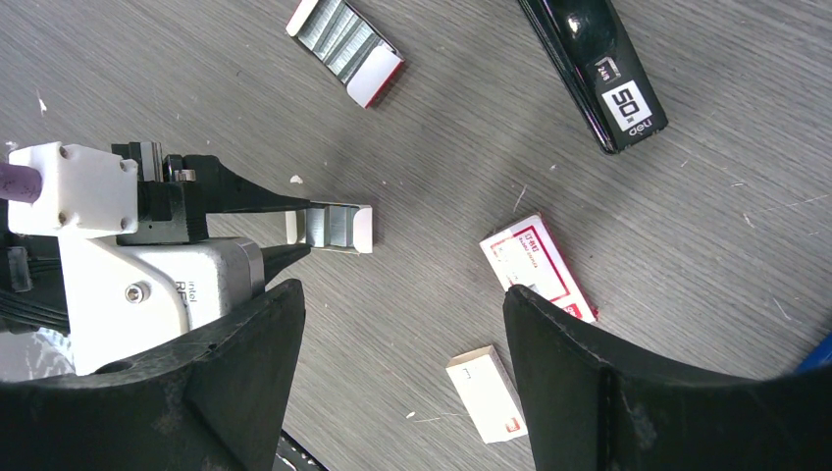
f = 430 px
For the fingertips to be even with the small white box @ <475, 368>, the arm must advance two centimetres.
The left/right displacement of the red-and-white box @ <521, 250> relative to the tool tip is six centimetres right.
To reach the small white box @ <475, 368>, the hand has to go right.
In the pointing direction, the distance still to close between the jaws and the red-and-white box @ <521, 250> is six centimetres.
